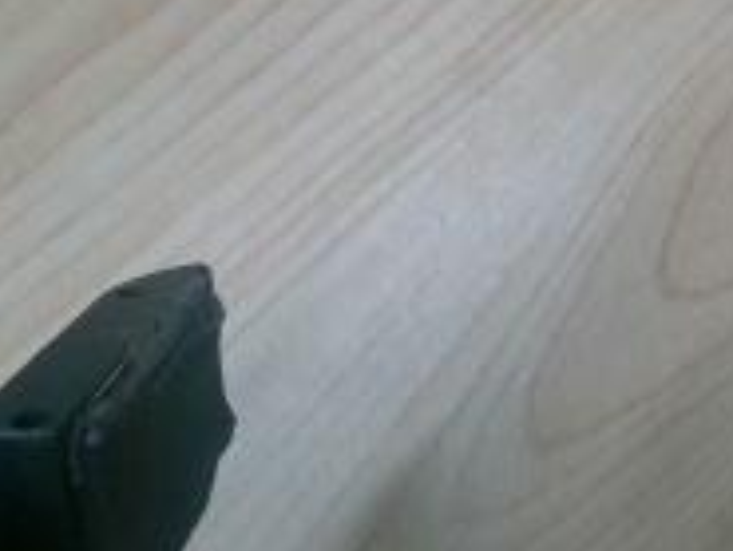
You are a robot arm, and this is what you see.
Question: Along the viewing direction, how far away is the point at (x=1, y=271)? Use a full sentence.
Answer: Looking through the camera, the point at (x=1, y=271) is about 16 cm away.

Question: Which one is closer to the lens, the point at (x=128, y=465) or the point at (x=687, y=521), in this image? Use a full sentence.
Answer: Comparing the point at (x=128, y=465) with the point at (x=687, y=521), the nearer to the camera is the point at (x=128, y=465).

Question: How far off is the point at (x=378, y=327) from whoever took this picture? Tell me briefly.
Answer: The depth of the point at (x=378, y=327) is 13 cm.

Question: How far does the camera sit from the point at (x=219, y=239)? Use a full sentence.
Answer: The distance between the lens and the point at (x=219, y=239) is 15 cm.

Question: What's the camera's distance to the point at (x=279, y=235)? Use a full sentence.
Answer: The distance between the lens and the point at (x=279, y=235) is 15 cm.

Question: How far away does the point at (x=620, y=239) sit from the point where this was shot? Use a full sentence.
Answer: The estimated depth of the point at (x=620, y=239) from the camera is 13 cm.

